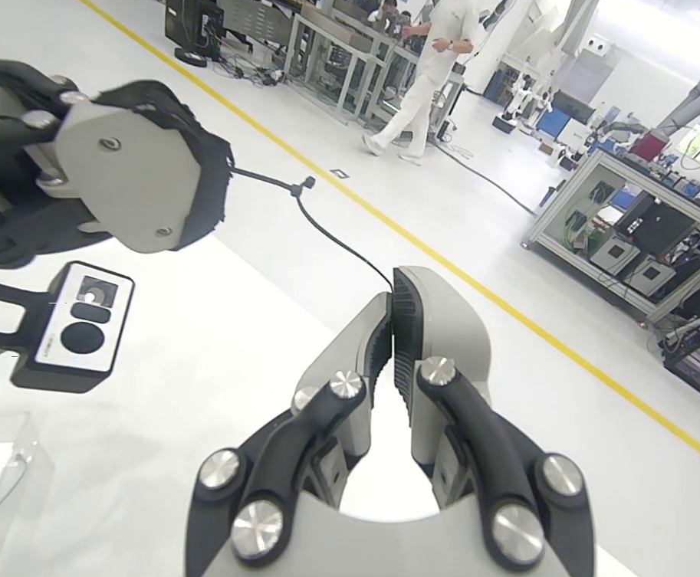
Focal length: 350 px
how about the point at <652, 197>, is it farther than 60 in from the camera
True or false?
True.
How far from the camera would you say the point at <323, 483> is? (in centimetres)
7.6 cm.
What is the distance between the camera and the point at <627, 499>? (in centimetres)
127.2 cm.
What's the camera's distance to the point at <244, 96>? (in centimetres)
300.2 cm.
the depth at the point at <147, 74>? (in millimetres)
2575 mm.
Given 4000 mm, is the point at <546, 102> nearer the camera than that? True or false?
False.
